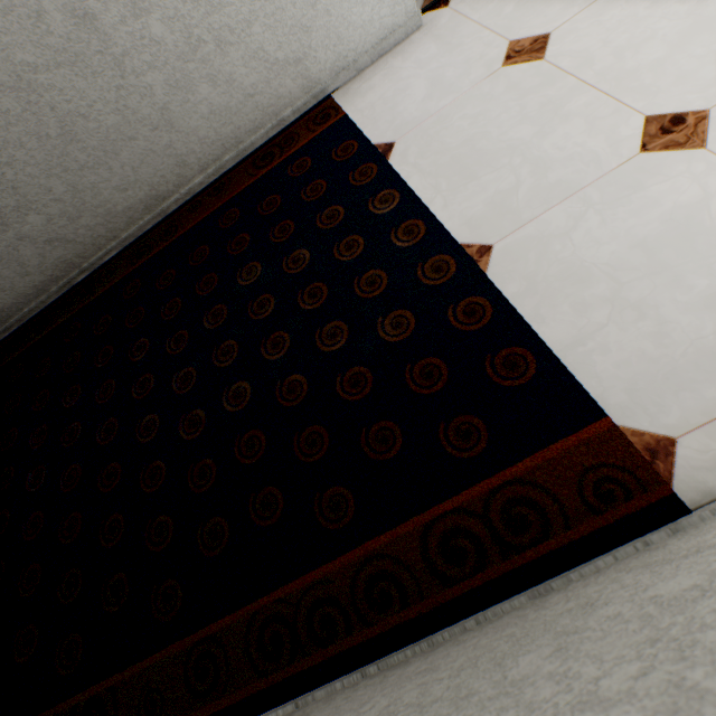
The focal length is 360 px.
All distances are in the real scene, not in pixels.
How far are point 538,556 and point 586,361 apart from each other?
1.71 feet

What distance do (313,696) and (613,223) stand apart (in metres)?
1.55

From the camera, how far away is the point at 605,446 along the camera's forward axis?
89cm

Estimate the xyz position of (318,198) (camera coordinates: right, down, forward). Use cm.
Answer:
(-18, -73, 165)

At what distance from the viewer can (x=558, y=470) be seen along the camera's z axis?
2.99 feet

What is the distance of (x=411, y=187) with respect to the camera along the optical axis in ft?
4.82

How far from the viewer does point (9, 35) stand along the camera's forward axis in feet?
4.44

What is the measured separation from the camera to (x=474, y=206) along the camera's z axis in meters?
1.32

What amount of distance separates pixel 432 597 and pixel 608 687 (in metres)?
0.64

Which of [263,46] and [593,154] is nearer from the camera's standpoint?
[593,154]

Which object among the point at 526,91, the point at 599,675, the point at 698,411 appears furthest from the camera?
the point at 526,91

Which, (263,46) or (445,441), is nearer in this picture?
(445,441)

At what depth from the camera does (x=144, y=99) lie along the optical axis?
1.65m

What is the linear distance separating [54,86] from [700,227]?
242 cm

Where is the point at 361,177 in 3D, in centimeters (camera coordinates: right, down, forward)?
(2, -80, 159)

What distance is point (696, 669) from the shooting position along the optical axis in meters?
0.31

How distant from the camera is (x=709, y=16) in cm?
124

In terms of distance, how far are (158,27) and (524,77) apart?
1527mm

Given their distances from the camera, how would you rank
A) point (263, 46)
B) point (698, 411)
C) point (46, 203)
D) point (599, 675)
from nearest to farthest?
point (599, 675) < point (698, 411) < point (263, 46) < point (46, 203)

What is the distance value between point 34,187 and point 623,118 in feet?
8.34

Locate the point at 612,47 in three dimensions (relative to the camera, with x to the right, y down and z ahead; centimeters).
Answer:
(96, -117, 135)

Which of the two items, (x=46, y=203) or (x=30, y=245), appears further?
(x=30, y=245)

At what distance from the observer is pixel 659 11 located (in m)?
1.33
